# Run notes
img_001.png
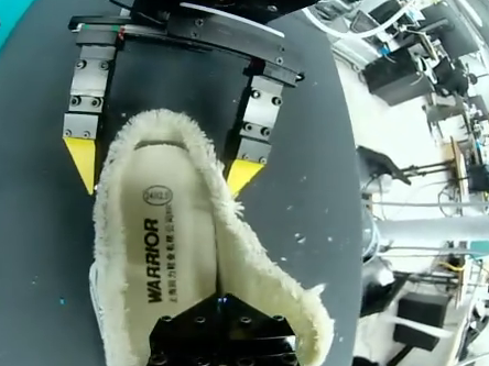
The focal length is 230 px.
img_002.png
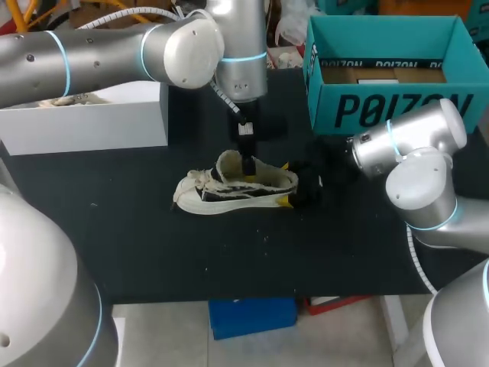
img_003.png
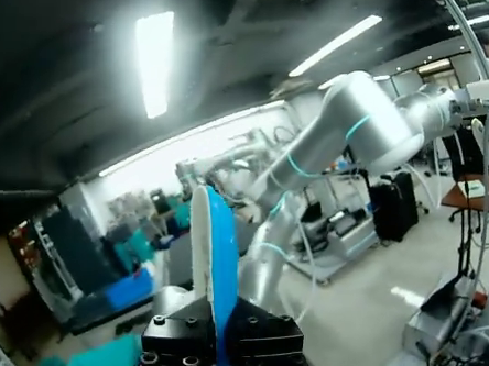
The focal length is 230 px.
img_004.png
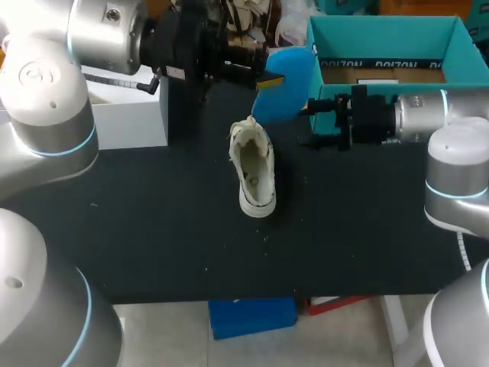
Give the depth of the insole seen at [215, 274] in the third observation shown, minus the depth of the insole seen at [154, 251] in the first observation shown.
-27mm
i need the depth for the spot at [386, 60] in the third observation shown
5084mm
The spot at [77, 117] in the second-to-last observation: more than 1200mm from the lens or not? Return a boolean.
true
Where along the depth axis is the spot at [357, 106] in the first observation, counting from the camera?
1594mm
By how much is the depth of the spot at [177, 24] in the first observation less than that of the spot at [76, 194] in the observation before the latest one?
4427mm
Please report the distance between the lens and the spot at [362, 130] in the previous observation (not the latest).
347mm
